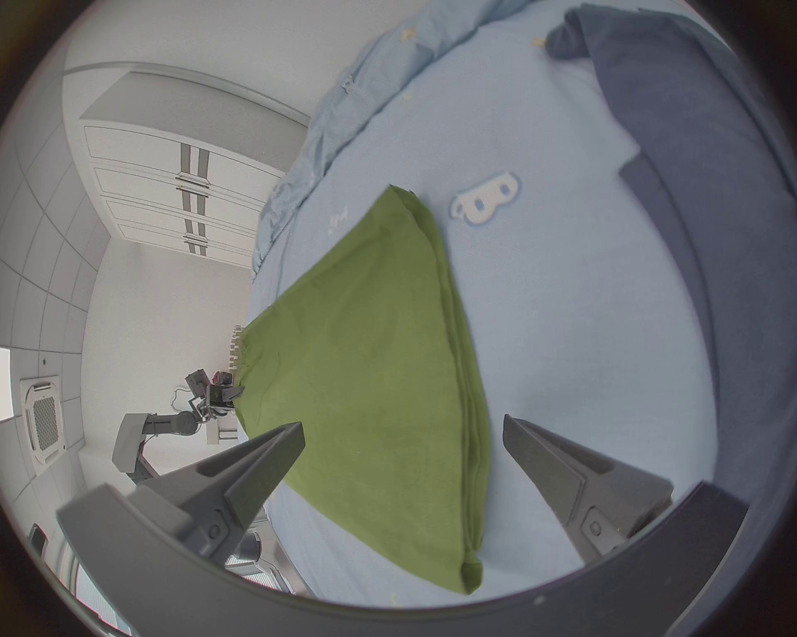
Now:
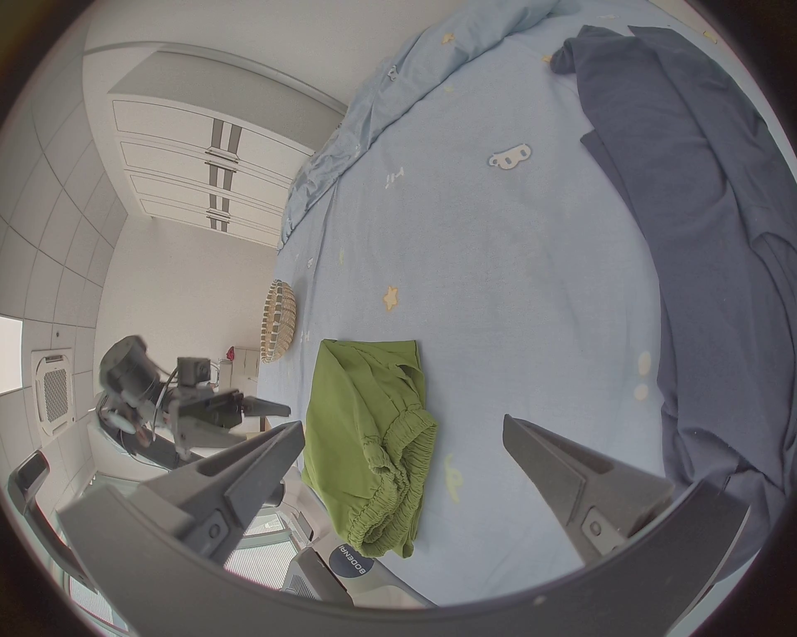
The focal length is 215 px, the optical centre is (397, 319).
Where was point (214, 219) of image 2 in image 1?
[192, 244]
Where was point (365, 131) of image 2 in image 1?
[318, 156]
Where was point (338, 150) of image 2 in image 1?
[295, 177]
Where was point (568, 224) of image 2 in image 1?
[583, 360]
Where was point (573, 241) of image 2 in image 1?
[586, 399]
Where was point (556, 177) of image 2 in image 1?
[568, 249]
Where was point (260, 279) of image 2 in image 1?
[242, 302]
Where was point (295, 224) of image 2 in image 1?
[264, 255]
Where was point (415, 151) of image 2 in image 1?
[362, 183]
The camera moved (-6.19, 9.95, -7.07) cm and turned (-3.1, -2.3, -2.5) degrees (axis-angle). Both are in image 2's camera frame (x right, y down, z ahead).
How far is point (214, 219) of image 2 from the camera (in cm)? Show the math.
Match in image 1: (192, 244)
Lens distortion: too large to triangulate
Estimated depth ≈ 162.0 cm
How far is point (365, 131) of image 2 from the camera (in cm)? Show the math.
Match in image 1: (318, 156)
Lens distortion: too large to triangulate
Estimated depth ≈ 46.3 cm
